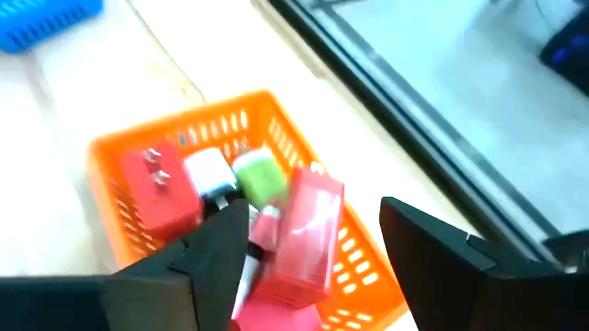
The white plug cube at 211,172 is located 9 cm from the end effector's fingertips.
